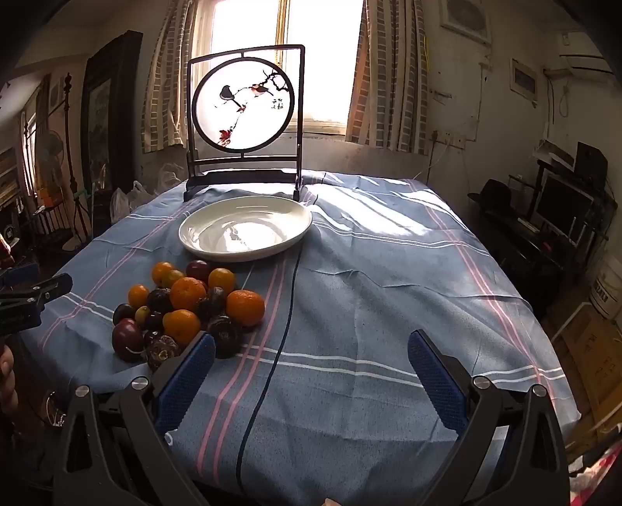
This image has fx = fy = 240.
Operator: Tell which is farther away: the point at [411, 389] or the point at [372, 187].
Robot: point at [372, 187]
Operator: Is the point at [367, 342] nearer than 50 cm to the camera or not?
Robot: yes
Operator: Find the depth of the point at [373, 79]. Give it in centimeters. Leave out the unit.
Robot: 85.8
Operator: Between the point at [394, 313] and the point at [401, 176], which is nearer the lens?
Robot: point at [394, 313]
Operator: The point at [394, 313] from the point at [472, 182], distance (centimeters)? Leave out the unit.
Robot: 138.1
